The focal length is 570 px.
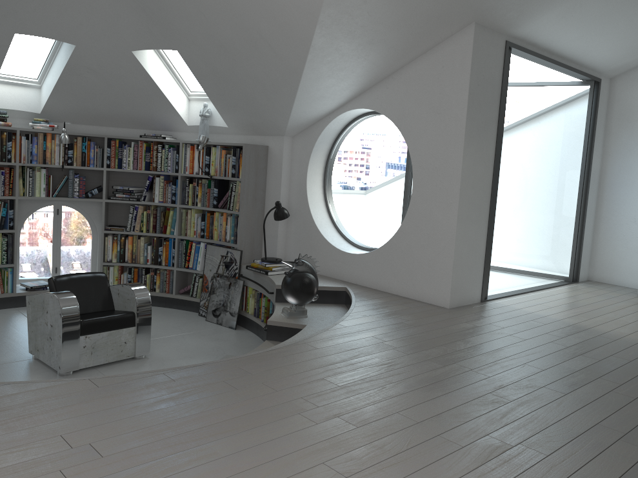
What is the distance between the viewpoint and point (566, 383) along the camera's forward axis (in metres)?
3.34

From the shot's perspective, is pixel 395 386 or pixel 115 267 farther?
pixel 115 267

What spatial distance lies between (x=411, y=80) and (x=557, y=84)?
2.49 meters

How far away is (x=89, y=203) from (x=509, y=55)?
519 centimetres

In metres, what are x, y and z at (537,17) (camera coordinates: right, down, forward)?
(1.89, -1.92, 4.88)

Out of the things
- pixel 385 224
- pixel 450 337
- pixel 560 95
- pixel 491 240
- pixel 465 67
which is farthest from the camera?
pixel 560 95

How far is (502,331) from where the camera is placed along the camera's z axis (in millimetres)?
4398

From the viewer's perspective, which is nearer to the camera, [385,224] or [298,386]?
[298,386]

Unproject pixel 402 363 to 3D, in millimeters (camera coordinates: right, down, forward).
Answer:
(505, 755, 3495)

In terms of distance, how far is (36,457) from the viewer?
2161mm

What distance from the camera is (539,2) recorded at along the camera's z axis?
4646mm

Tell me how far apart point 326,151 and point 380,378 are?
11.9 ft

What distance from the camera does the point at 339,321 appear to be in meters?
4.35

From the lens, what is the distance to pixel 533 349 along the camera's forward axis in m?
3.96

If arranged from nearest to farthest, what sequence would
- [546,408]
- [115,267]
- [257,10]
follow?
[546,408] < [257,10] < [115,267]

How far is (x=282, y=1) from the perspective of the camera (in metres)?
4.21

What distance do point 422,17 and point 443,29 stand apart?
348mm

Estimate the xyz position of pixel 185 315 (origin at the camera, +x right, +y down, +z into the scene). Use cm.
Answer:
(-157, 90, 678)

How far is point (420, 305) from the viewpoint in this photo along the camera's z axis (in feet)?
16.6

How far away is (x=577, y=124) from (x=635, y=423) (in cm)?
2657

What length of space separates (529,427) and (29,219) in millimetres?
31170

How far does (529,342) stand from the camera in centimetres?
415

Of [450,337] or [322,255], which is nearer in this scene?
[450,337]
